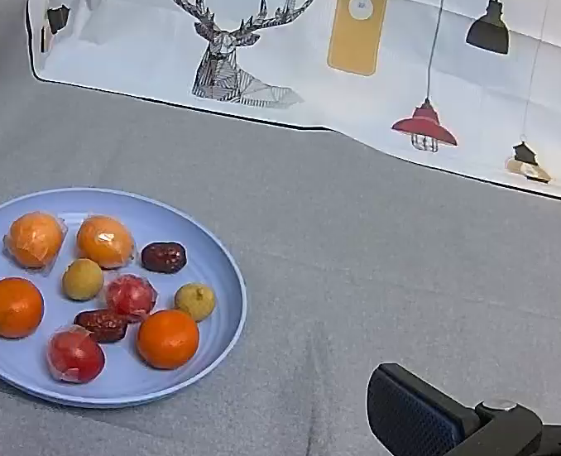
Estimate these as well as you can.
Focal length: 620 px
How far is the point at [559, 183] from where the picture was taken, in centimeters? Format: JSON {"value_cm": 70}
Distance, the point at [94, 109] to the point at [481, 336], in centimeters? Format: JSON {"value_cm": 43}
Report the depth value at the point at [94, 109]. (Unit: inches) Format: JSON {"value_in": 24}
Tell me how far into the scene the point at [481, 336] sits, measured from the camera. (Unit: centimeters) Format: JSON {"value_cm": 47}
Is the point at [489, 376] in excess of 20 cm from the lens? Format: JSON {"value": true}
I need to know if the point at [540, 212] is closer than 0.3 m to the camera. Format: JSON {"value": false}
